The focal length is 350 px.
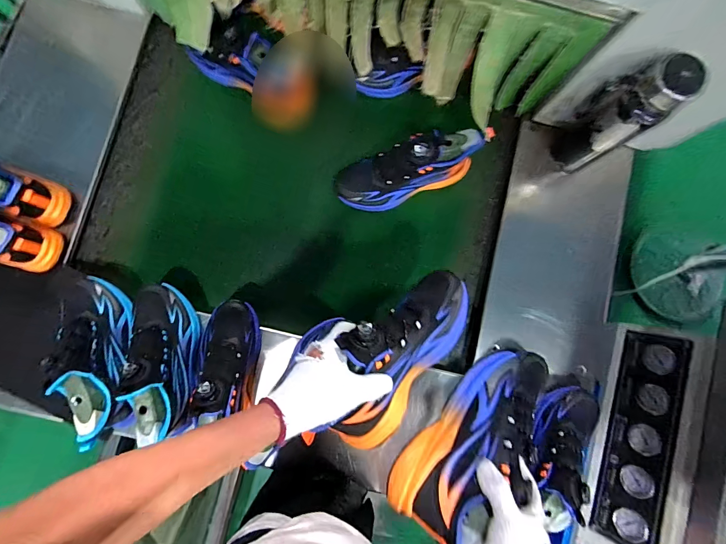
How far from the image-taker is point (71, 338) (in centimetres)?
52.4

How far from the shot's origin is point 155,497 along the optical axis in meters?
0.30

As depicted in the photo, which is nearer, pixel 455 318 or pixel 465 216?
pixel 455 318

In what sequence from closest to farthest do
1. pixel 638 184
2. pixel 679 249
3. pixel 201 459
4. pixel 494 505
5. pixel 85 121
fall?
1. pixel 201 459
2. pixel 494 505
3. pixel 85 121
4. pixel 679 249
5. pixel 638 184

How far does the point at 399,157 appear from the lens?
62.4cm

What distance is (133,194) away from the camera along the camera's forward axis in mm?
672

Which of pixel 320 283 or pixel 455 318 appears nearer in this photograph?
pixel 455 318

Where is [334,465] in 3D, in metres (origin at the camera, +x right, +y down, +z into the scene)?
(-0.050, 0.346, 0.620)

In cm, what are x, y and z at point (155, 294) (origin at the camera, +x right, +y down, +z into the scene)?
(-35.4, 3.8, 59.2)

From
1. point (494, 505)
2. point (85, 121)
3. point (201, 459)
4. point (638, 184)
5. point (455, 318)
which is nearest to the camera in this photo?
point (201, 459)

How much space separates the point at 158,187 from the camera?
2.223ft

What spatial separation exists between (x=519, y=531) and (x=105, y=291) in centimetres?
69.8

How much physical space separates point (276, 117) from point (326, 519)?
0.62 metres

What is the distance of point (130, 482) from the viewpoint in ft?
0.95

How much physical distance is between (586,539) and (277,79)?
104.9 centimetres

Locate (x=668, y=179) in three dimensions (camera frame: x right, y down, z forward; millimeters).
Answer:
(1204, -363, 1378)

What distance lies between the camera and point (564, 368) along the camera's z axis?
2.217 ft

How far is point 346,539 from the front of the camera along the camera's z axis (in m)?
0.42

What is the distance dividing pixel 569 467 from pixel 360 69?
2.540ft

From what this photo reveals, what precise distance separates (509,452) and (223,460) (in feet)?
1.10

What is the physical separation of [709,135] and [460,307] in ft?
5.19

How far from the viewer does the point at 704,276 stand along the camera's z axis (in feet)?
4.35

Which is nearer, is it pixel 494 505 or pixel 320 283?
pixel 494 505
